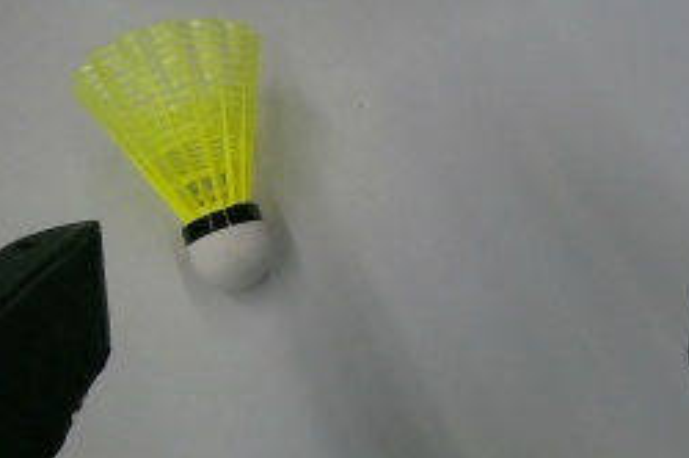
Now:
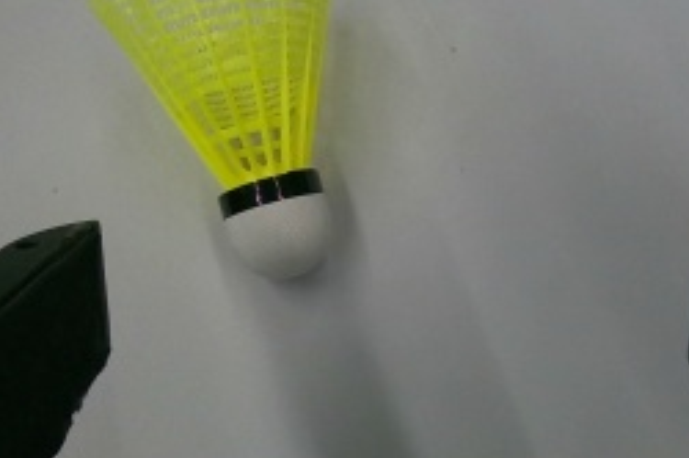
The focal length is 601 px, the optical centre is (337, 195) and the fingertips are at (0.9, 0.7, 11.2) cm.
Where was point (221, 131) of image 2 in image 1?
[180, 178]
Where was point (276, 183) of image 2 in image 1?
[224, 214]
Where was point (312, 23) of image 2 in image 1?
[244, 94]
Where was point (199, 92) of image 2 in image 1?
[162, 151]
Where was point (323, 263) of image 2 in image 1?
[268, 275]
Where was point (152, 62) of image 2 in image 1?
[125, 131]
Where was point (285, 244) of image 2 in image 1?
[236, 261]
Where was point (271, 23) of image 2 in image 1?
[212, 96]
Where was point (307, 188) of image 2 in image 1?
[249, 217]
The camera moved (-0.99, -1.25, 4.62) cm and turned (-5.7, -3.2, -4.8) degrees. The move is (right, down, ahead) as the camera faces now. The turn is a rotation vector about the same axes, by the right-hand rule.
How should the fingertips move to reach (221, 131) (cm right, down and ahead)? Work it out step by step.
Same point in image 1: (180, 178)
Lens distortion: small
Without the rotation = (180, 178) rotated by (5.7, 3.2, 4.8) degrees = (219, 107)
Shift in y = 107 - 131 = -24 px
Pixels from centre = 107 - 195 = -88 px
Depth = (focal length · move down - pixels from centre · move ahead) / shift = (601 · (-1.25) - (-88) · 4.62) / (-24) = (-751.25 - (-406.56)) / (-24) = -344.69 / (-24) = 14.4 cm
Right of the camera = (x - centre x) · depth / focal length = (221 - 337) · 14.4 / 601 = -2.8 cm
Down from the camera = (y - centre y) · depth / focal length = (131 - 195) · 14.4 / 601 = -1.5 cm
Offset = (right, down, depth) - fingertips = (-2.8, -1.5, 14.4) - (0.9, 0.7, 11.2) = (-3.7, -2.2, 3.2) cm
Is that point where the fingertips would close? no
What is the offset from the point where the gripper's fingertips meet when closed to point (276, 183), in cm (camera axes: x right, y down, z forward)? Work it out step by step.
Same point in image 1: (224, 214)
Lens distortion: small
Without the rotation = (224, 214) rotated by (5.7, 3.2, 4.8) degrees = (259, 146)
Shift in y = 146 - 183 = -37 px
Pixels from centre = 146 - 195 = -49 px
Depth = (focal length · move down - pixels from centre · move ahead) / shift = (601 · (-1.25) - (-49) · 4.62) / (-37) = (-751.25 - (-226.38)) / (-37) = -524.87 / (-37) = 14.2 cm
Right of the camera = (x - centre x) · depth / focal length = (276 - 337) · 14.2 / 601 = -1.4 cm
Down from the camera = (y - centre y) · depth / focal length = (183 - 195) · 14.2 / 601 = -0.3 cm
Offset = (right, down, depth) - fingertips = (-1.4, -0.3, 14.2) - (0.9, 0.7, 11.2) = (-2.3, -1.0, 3.0) cm
Is that point where the fingertips would close? no
